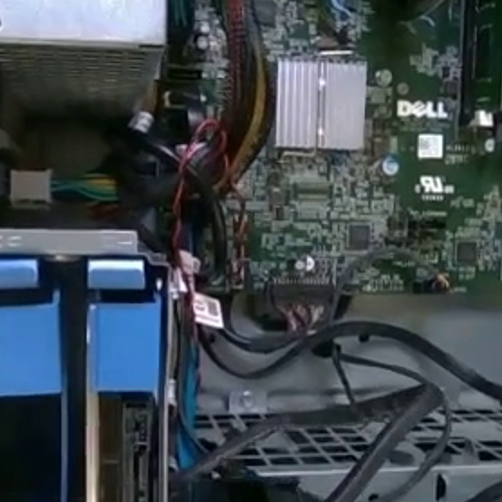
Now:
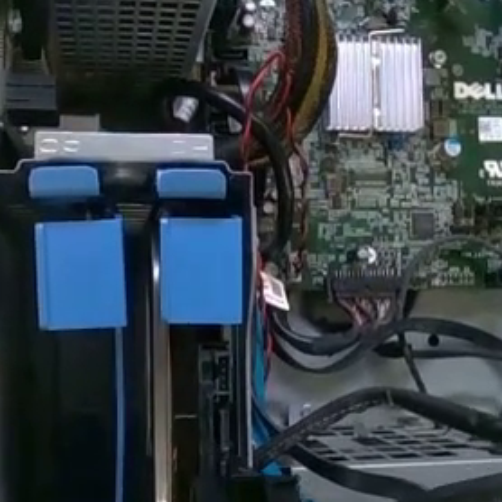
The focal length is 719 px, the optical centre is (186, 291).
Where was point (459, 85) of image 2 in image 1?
[403, 104]
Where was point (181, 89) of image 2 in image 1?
[128, 134]
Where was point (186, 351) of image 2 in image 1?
[112, 411]
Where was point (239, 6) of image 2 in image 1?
[193, 30]
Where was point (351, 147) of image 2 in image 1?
[296, 162]
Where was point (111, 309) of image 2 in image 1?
[48, 378]
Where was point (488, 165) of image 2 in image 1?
[424, 180]
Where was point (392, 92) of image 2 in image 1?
[336, 113]
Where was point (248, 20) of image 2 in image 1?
[202, 42]
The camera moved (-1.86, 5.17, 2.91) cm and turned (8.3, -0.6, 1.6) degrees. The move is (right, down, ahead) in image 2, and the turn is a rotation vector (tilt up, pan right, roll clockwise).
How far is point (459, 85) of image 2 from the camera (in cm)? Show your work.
In image 1: (403, 104)
Lens distortion: small
With the camera's turn undone = (403, 104) rotated by (-8.3, 0.6, -1.6) degrees = (402, 206)
Parallax in y = 206 - 85 = 121 px
Pixels from centre = 206 - 291 = -85 px
Depth = (focal length * move down - pixels from centre * move ahead) / parallax = (719 * 5.17 - (-85) * 2.91) / 121 = (3717.23 - (-247.35)) / 121 = 3964.58 / 121 = 32.8 cm
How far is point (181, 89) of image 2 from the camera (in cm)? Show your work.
In image 1: (128, 134)
Lens distortion: small
With the camera's turn undone = (128, 134) rotated by (-8.3, 0.6, -1.6) degrees = (134, 242)
Parallax in y = 242 - 89 = 153 px
Pixels from centre = 242 - 291 = -49 px
Depth = (focal length * move down - pixels from centre * move ahead) / parallax = (719 * 5.17 - (-49) * 2.91) / 153 = (3717.23 - (-142.59)) / 153 = 3859.82 / 153 = 25.2 cm
